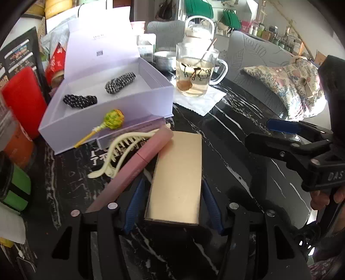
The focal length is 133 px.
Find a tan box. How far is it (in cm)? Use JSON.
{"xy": [176, 176], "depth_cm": 12.3}
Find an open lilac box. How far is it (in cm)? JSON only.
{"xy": [120, 107], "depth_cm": 16.9}
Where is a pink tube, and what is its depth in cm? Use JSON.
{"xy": [138, 163], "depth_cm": 12.4}
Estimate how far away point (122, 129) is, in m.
0.15
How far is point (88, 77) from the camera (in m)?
0.27
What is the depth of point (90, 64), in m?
0.25
